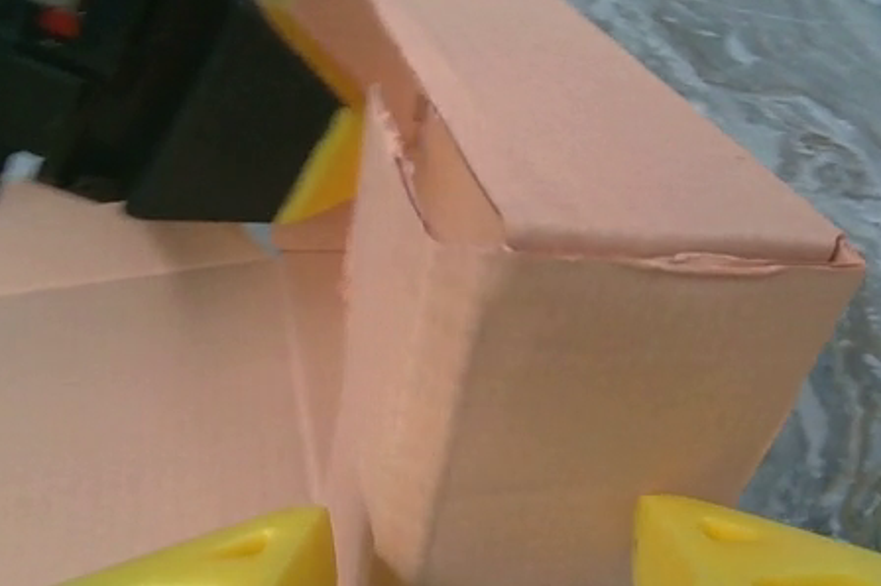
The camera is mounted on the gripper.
Question: From the jaws, how far left or right is the salmon-orange thin-cardboard paper box at pixel column 575, row 311 (cm)?
Answer: right: 0.8 cm

